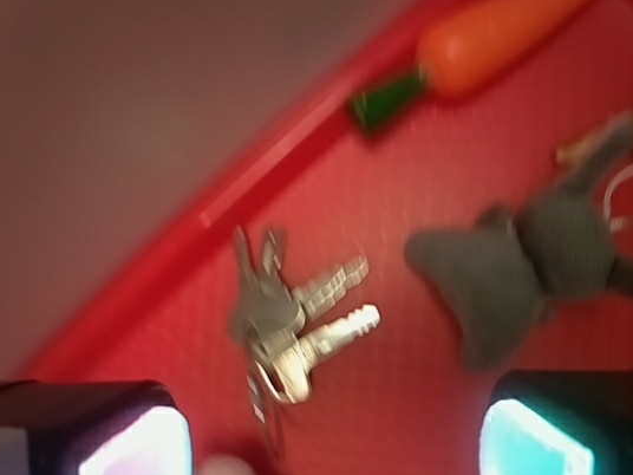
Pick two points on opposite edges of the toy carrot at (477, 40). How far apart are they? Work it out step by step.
True span ≈ 2.6 cm
Edge pixels: (458, 12), (498, 72)
Span in the image = √((498 - 458)² + (72 - 12)²) = 72 px
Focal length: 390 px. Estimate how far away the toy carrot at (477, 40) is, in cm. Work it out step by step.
Distance = focal length × true span / span in the image = 390 × 2.6 / 72 = 14.1 cm
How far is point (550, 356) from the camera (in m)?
0.148
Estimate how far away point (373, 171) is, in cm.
16.2
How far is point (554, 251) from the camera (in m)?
0.115
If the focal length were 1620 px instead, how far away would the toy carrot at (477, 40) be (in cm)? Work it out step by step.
Distance = focal length × true span / span in the image = 1620 × 2.6 / 72 = 58.5 cm
